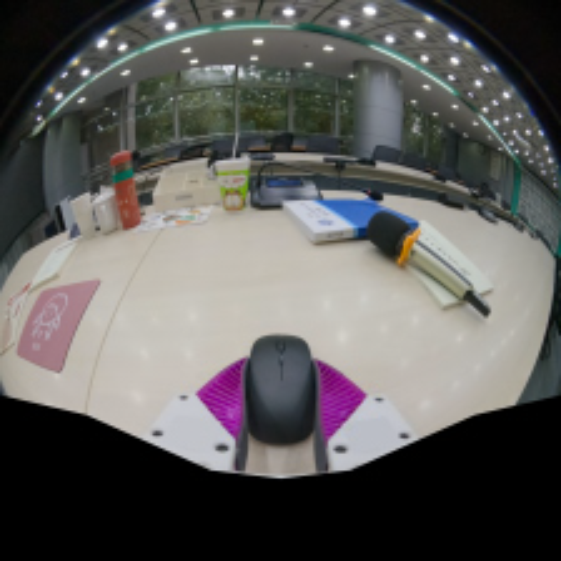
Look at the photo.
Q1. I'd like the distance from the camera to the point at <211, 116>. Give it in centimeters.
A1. 367.5

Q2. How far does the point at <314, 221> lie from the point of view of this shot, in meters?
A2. 0.426

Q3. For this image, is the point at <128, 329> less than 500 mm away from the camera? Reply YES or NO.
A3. YES

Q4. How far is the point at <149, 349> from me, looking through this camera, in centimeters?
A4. 20.6

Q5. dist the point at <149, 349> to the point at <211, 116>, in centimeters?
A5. 527.8

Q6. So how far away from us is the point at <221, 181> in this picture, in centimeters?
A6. 47.7

